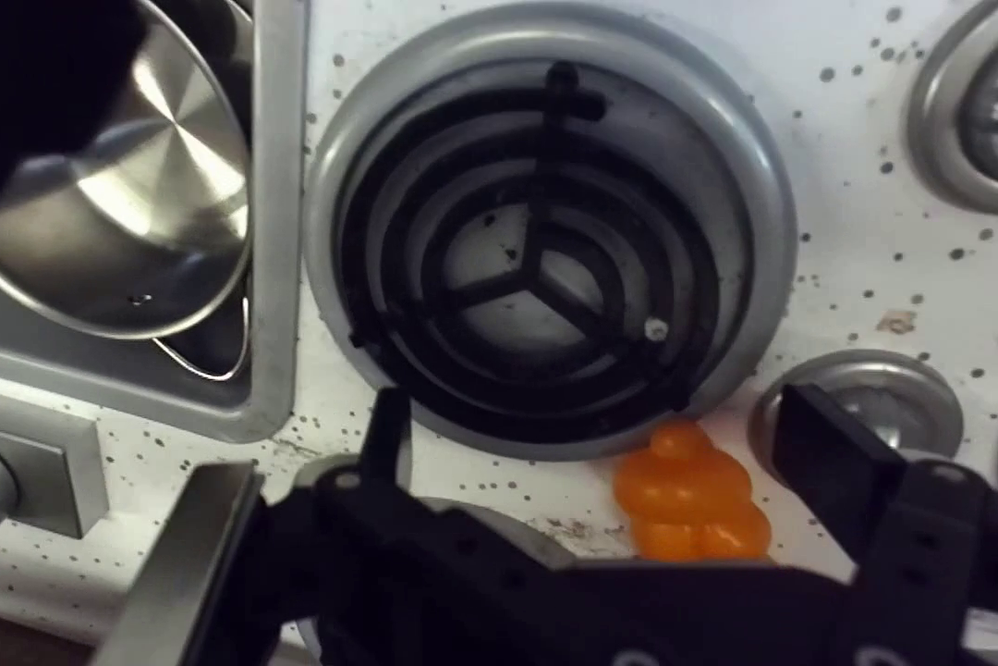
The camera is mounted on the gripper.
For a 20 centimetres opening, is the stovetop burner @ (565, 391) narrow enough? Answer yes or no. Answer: Yes.
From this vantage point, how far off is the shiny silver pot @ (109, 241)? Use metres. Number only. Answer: 0.234
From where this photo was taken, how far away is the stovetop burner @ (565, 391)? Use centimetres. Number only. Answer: 20.2
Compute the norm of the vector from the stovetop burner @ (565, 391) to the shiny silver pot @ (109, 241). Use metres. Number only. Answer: 0.164
